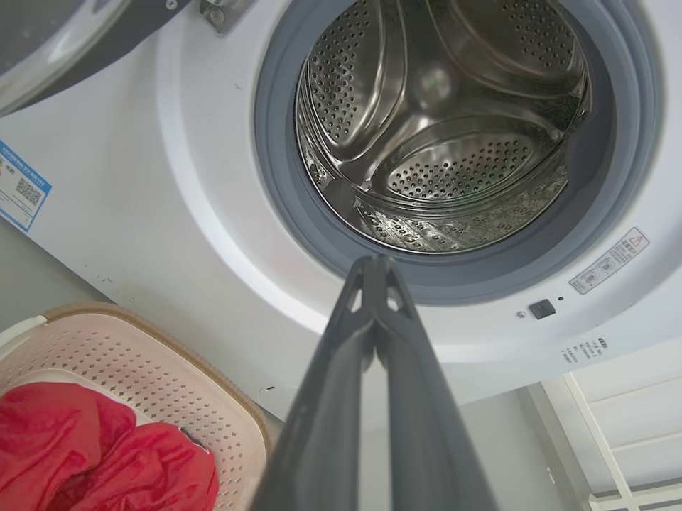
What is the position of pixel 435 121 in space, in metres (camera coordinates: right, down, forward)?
(0.178, -0.255, 0.646)

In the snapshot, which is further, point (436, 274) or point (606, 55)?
point (436, 274)

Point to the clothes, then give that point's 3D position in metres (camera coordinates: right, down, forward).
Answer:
[72, 453], at (-0.234, 0.173, 0.328)

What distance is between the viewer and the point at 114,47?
0.24m

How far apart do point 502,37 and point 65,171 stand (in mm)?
625

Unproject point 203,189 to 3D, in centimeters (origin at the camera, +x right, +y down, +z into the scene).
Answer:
(-14.4, -7.0, 38.6)

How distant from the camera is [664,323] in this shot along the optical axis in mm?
325

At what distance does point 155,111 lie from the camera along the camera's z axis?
12.82 inches

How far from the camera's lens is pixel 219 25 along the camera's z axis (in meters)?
0.29

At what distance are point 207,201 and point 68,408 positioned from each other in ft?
0.80

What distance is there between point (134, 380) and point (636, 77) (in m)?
0.59

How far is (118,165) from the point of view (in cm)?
37.1

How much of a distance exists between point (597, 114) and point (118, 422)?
1.958 feet

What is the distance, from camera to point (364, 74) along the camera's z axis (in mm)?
634

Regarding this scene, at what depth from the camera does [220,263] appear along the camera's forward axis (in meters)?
0.42

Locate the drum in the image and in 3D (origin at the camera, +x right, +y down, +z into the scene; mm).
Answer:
(441,128), at (190, -242, 650)

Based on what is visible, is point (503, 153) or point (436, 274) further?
point (503, 153)

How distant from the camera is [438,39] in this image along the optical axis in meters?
0.56

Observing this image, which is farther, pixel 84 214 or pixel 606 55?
pixel 84 214
